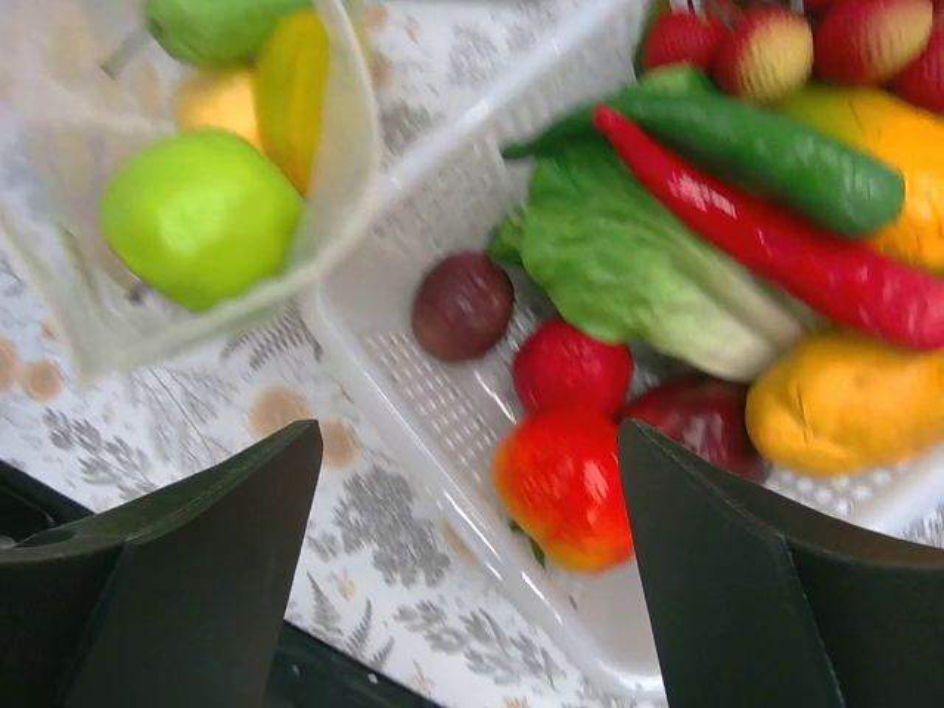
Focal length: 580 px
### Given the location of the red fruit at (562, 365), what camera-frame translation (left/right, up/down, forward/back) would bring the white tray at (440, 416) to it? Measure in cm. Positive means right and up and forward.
+6.2, +2.6, -0.2

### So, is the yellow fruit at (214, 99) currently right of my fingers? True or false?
false

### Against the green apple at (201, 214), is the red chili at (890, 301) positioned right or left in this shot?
right

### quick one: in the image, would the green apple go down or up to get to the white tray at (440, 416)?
down

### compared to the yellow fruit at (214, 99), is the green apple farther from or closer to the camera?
closer

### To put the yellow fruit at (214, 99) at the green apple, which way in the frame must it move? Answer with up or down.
down

